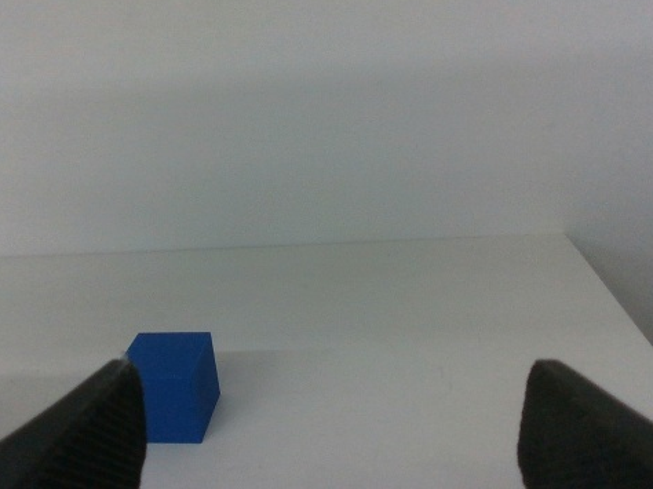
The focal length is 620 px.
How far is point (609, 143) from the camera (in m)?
0.594
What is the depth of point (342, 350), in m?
0.473
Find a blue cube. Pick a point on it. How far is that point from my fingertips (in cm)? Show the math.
Where the fingertips would meet: at (329, 412), depth ~ 11.9 cm
Blue cube: at (175, 386), depth ~ 37.3 cm
Ahead = object depth - fingertip depth = 37.3 - 11.9 = 25.4 cm
Right of the fingertips ~ -7.6 cm
Down from the fingertips ~ 5.3 cm
Total distance = sqrt(ahead**2 + right**2 + down**2) = sqrt(25.4**2 + (-7.6)**2 + 5.3**2) = 27.0 cm
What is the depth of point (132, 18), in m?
0.579
